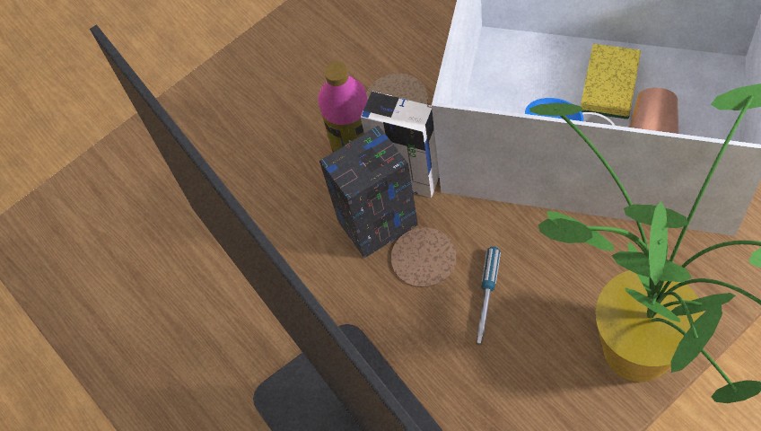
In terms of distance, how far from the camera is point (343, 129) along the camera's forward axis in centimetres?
136.9

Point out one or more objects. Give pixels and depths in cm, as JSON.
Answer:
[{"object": "coaster", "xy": [424, 257], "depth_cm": 137.7}, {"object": "bottle", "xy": [341, 105], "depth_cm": 133.1}]

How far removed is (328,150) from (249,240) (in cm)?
60.4

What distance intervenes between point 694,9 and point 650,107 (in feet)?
0.539

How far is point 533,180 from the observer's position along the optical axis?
133.8cm

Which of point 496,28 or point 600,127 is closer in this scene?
point 600,127

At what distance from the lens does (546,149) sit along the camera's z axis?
1262 mm

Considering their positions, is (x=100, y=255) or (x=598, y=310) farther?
(x=100, y=255)

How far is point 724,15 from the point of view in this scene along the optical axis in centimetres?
140.8

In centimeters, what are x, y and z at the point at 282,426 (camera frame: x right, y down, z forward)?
(-12.5, 26.8, 128.1)

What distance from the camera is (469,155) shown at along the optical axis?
1.317 metres

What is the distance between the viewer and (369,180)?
49.22 inches

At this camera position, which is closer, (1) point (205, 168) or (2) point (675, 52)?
(1) point (205, 168)

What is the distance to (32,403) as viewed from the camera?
6.563 feet

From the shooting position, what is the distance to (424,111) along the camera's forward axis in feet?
4.216

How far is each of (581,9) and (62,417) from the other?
1.259 meters

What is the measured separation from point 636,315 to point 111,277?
0.717m

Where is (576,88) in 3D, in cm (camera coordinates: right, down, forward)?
(28.7, -18.6, 147.9)
